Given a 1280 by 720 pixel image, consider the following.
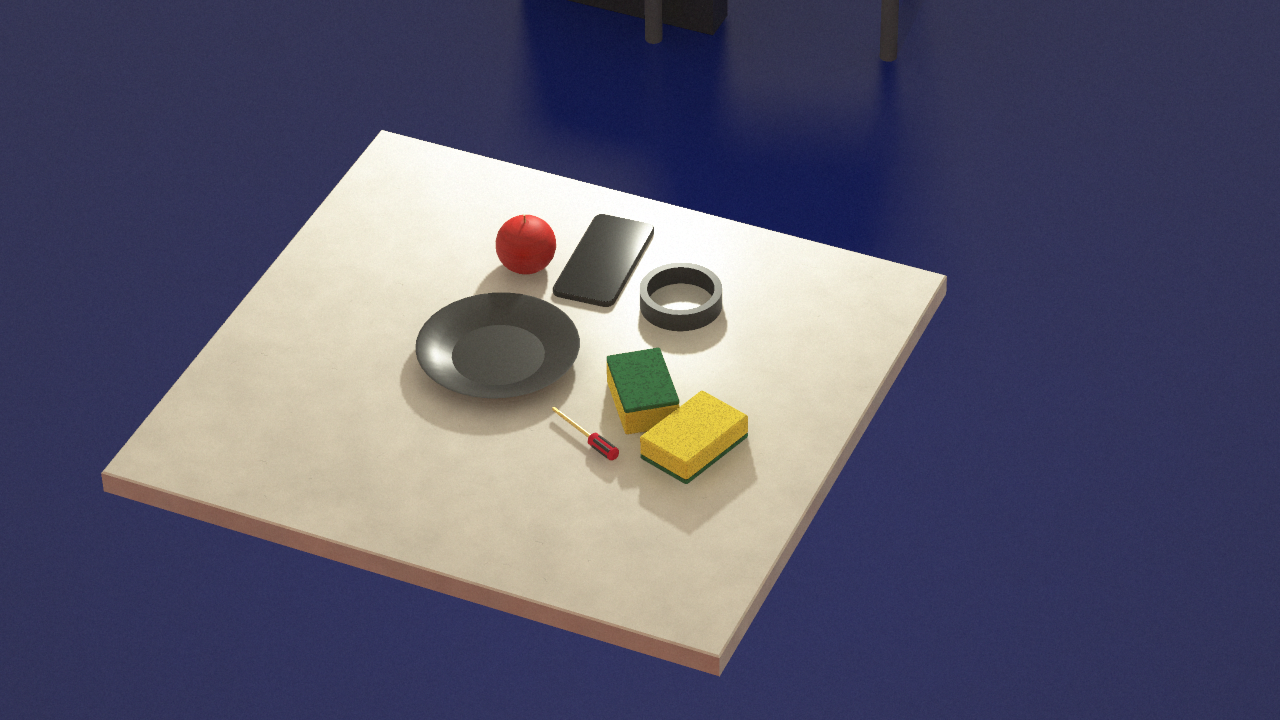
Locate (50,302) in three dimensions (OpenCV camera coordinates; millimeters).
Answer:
(-874, -85, 5466)

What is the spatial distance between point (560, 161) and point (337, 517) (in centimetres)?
188.9

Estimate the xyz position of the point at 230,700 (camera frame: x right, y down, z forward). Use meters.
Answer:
(-0.537, 0.446, 4.831)

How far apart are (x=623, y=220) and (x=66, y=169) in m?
1.70

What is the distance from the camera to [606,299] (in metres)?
4.15

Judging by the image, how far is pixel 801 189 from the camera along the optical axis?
564.6 cm

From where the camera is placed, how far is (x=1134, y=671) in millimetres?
4846

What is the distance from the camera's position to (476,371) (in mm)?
4063

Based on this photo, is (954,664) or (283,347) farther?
(954,664)

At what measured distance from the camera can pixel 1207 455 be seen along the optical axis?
5167mm

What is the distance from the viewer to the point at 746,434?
13.039 ft

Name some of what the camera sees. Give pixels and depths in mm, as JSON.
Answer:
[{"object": "plate", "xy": [497, 345], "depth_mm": 4097}]

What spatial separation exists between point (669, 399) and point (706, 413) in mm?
43

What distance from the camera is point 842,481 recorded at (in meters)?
5.14

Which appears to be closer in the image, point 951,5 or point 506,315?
point 506,315

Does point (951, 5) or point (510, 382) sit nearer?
point (510, 382)

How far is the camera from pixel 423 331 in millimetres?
4095

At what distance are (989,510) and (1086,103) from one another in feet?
3.17
